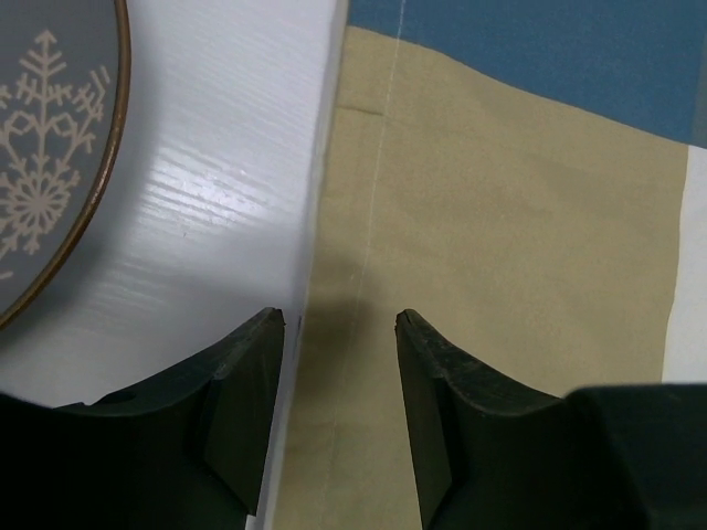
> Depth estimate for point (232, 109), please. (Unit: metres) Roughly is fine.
Its depth is about 0.15 metres.
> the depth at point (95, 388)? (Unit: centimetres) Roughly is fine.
The camera is 14 centimetres from point (95, 388).
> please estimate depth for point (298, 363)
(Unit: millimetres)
About 163 millimetres from the camera.
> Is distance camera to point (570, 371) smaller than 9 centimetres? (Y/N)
N
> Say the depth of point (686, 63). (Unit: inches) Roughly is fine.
That's 8 inches.
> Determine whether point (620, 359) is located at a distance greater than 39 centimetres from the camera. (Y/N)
N
